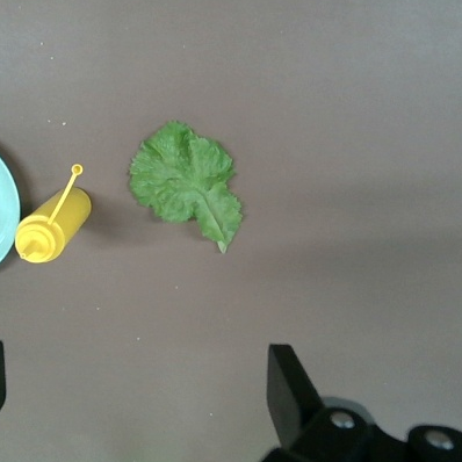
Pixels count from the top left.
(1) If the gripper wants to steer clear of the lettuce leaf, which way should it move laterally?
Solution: left
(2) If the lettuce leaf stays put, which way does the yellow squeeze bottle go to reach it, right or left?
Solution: right
